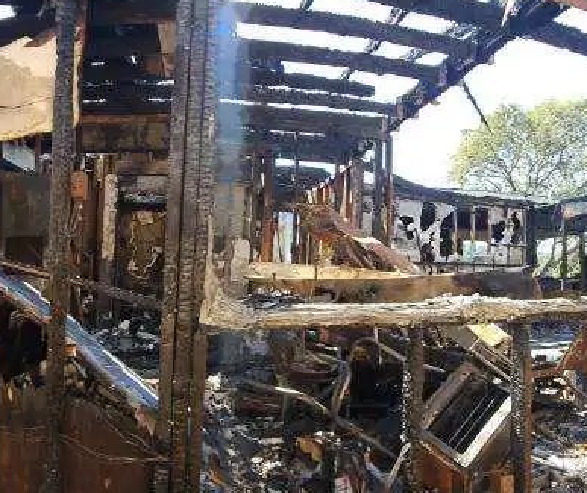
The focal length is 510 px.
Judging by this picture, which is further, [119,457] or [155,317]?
[155,317]

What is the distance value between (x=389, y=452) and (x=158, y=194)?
5815mm

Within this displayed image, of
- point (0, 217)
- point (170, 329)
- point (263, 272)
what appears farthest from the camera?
point (0, 217)

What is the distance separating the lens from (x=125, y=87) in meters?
6.42

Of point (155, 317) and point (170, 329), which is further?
point (155, 317)

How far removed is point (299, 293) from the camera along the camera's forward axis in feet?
15.3

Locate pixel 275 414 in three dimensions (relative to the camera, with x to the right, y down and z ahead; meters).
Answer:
(-0.21, 1.51, 4.57)

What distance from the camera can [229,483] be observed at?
319cm

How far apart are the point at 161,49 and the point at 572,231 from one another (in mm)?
13601

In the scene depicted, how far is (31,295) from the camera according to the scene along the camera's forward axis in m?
2.48

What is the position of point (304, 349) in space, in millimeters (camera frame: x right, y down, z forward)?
(43, 966, 4824)

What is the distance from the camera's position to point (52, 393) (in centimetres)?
221

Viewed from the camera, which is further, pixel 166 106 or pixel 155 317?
pixel 155 317

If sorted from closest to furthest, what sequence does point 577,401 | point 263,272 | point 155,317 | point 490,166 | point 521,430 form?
point 521,430 → point 263,272 → point 577,401 → point 155,317 → point 490,166

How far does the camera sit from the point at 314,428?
419cm

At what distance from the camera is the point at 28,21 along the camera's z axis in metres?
4.49

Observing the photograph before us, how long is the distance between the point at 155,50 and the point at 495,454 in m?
4.78

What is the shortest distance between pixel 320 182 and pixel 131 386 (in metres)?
10.9

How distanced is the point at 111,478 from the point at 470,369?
2.62m

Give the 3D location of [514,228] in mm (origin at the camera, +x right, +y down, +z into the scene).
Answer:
(6510, -542, 17117)

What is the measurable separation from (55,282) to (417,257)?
14.1 m

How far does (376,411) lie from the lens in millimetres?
4539

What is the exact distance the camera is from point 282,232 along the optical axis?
13293mm
